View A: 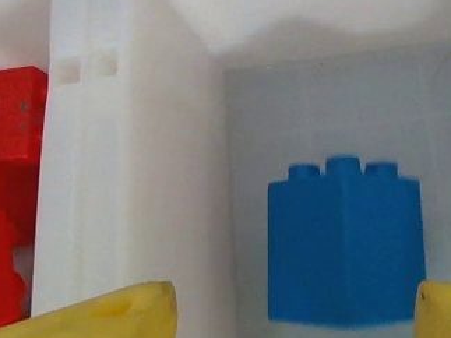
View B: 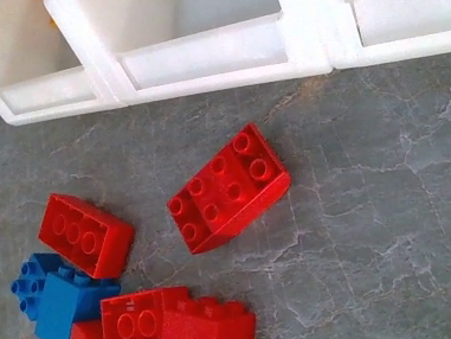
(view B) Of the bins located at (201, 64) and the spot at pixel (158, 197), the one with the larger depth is the spot at pixel (158, 197).
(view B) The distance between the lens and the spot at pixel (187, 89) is 0.228 metres.
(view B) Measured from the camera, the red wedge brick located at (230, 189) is 0.215 metres away.
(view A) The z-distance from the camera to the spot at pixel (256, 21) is 0.155 metres.
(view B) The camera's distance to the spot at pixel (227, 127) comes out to 0.249 metres.
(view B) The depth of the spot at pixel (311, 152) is 0.219 metres.
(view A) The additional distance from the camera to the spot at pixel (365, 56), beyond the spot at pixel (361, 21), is 0.025 metres.
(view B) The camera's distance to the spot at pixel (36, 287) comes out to 0.293 metres.
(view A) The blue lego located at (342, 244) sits 0.138 metres from the camera.
